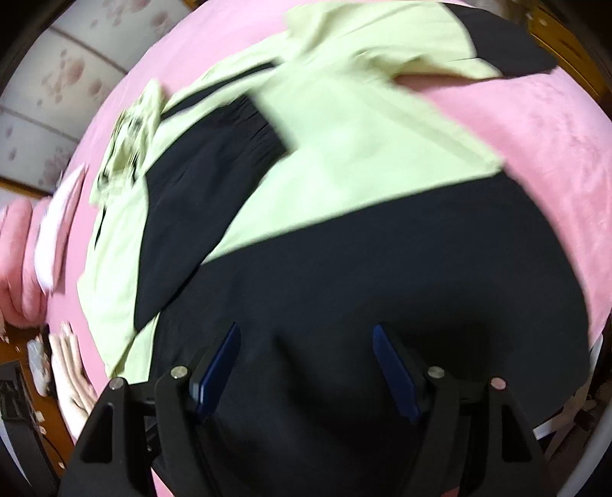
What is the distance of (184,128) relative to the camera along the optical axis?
24.4cm

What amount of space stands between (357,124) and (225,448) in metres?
0.30

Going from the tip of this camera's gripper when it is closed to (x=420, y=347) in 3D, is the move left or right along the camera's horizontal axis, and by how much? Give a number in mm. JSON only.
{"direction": "right", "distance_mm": 69}

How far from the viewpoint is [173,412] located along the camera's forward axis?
5.0cm

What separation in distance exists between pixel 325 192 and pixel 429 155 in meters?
0.08

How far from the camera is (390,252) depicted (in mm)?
139

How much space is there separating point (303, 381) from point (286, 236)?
0.342 ft

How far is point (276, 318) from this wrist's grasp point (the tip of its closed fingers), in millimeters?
40

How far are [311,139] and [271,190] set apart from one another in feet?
0.17

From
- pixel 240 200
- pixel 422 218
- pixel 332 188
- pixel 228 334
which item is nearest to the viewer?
pixel 228 334

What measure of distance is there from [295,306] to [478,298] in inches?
4.79

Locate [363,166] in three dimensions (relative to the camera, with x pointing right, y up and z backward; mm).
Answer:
(40, 67, -151)

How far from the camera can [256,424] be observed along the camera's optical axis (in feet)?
0.50

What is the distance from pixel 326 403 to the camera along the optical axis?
5.52 inches

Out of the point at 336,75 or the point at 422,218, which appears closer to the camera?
the point at 422,218

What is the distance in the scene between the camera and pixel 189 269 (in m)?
0.20

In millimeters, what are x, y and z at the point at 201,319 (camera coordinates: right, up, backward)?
(-92, -50, -189)

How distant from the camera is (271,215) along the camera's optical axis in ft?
0.58

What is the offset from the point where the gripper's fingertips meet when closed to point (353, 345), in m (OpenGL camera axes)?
(0.029, -0.016, -0.012)

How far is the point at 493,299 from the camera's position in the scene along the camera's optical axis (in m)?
0.11

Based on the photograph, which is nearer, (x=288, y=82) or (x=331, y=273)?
(x=331, y=273)

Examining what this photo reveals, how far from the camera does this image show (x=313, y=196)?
0.16m

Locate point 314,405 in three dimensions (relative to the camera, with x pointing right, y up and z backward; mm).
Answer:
(6, -100, -142)

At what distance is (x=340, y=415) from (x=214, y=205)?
0.20m

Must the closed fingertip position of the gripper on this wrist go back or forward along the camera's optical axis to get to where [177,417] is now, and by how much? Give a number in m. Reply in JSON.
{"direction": "back", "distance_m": 0.081}

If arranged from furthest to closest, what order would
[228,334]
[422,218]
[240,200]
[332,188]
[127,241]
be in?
[127,241]
[240,200]
[332,188]
[422,218]
[228,334]
